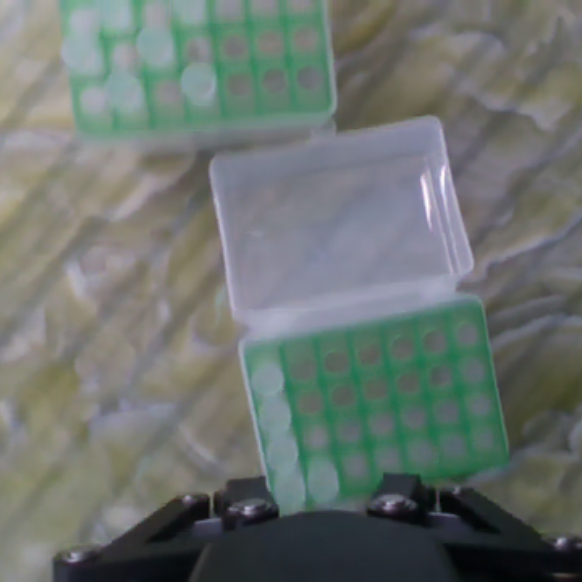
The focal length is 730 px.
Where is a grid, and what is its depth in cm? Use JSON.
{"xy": [375, 398], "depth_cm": 36.3}
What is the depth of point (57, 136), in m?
0.470
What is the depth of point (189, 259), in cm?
48.3
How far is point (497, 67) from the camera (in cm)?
48.3
